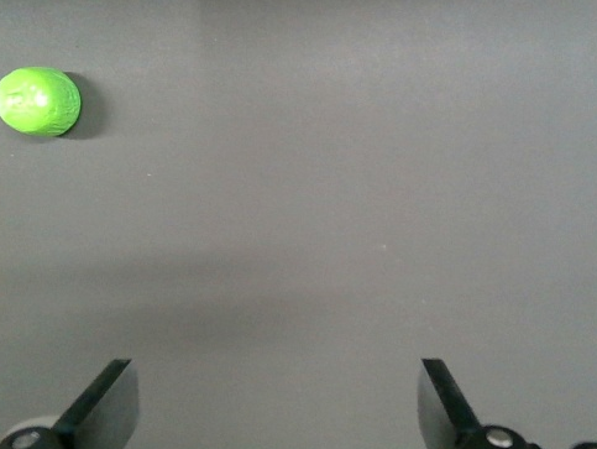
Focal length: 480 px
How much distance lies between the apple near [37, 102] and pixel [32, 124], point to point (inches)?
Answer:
1.0
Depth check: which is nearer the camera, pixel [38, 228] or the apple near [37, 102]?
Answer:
apple near [37, 102]
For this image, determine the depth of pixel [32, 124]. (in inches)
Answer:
19.4
